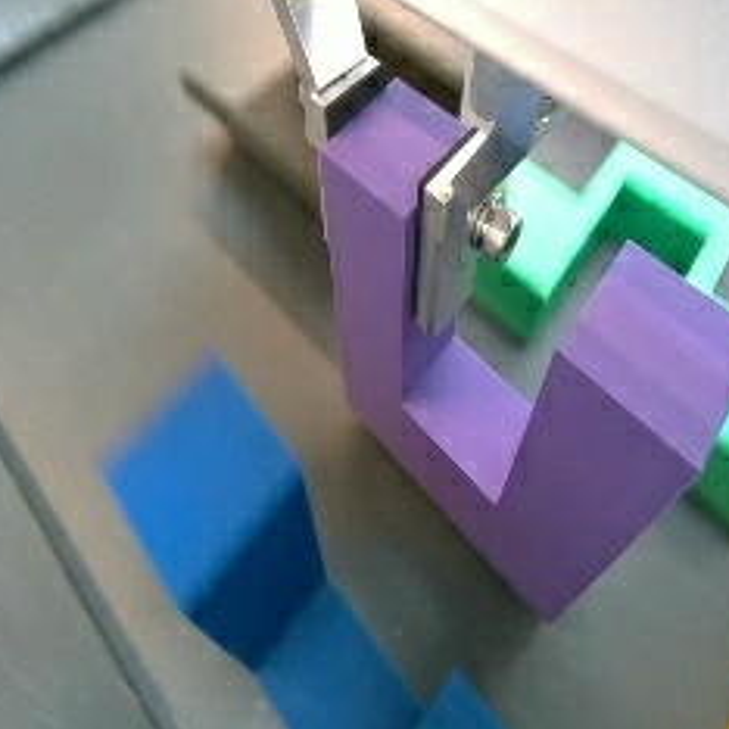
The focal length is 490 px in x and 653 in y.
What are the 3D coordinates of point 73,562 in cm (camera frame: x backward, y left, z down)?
(-19.4, 11.6, 5.9)

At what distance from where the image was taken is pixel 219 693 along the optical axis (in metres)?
0.174

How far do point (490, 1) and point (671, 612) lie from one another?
0.599 ft

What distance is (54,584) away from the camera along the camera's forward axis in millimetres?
177

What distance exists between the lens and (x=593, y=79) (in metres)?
0.067

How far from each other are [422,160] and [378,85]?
0.025m

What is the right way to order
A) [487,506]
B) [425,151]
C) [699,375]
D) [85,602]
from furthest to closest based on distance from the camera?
1. [85,602]
2. [487,506]
3. [425,151]
4. [699,375]

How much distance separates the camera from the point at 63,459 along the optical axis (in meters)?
0.212

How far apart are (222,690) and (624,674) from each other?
145 mm

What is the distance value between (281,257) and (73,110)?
17.1cm

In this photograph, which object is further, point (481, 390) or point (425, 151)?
point (481, 390)

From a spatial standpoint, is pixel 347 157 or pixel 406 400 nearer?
pixel 347 157

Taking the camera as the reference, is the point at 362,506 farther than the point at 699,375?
Yes

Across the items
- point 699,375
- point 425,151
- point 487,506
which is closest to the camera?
point 699,375

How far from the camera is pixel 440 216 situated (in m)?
0.112

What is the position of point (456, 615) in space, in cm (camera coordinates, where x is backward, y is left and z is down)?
(-18.2, -3.5, 7.1)

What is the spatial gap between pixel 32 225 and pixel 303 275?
0.510 feet

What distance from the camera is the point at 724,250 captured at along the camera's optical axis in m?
0.211

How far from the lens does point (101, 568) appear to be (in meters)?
0.192

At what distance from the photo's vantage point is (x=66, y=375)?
228 mm

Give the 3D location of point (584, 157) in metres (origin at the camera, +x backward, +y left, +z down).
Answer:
(-0.278, -0.127, -0.090)

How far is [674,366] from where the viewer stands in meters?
0.094

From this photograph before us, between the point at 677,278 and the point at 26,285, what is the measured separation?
0.285 metres
